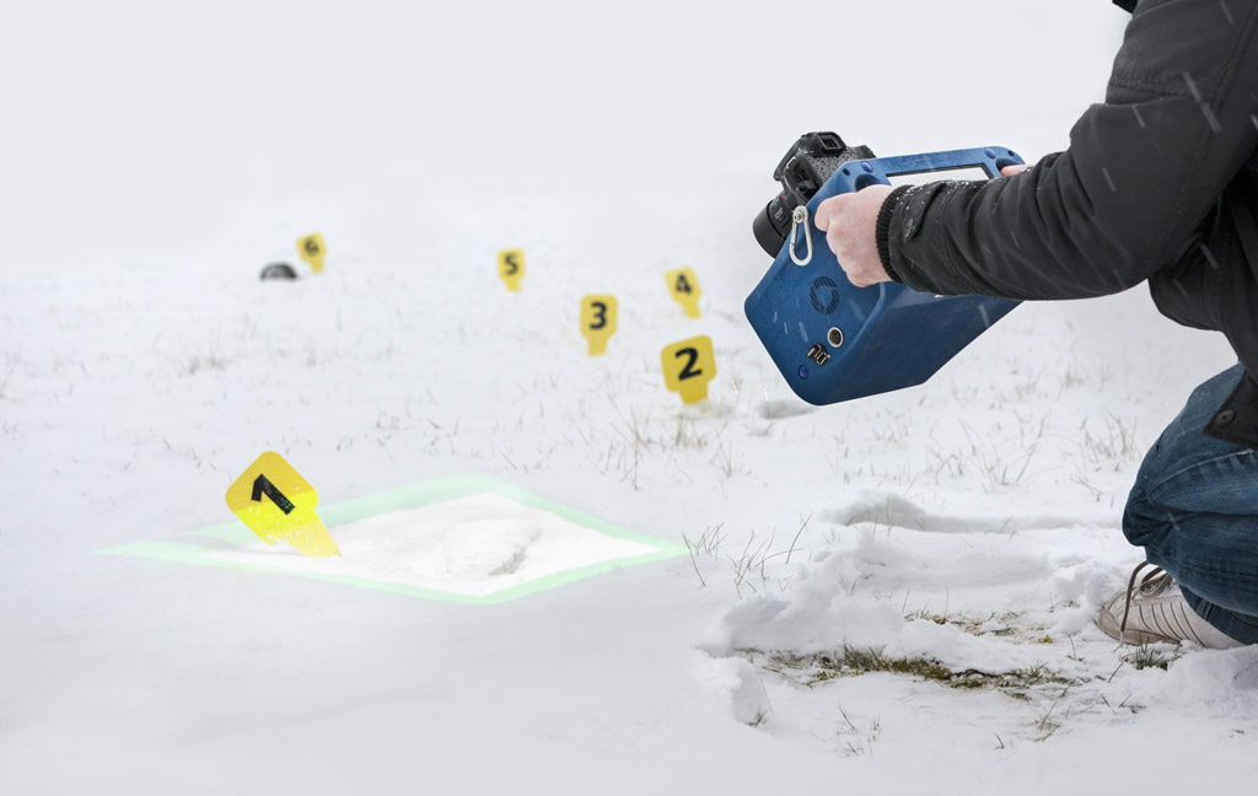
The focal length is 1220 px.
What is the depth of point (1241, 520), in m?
1.174
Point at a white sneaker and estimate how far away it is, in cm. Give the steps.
Pixel: (1157, 614)
Edges: (1107, 600), (1243, 645)
Size in the image = √((1243 − 1107)² + (645 − 600)²) = 143 px
True size ≈ 15.9 cm
Distance = focal length × true size ÷ size in the image = 1220 × 15.9 ÷ 143 = 135.7 cm
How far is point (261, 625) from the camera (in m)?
1.323
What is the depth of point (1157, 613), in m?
1.351
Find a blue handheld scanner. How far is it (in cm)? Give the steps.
Pixel: (875, 316)
Edges: (794, 388), (993, 148)
Size in the image = √((993 − 794)² + (388 − 148)²) = 312 px
True size ≈ 36.5 cm
Distance = focal length × true size ÷ size in the image = 1220 × 36.5 ÷ 312 = 142.7 cm
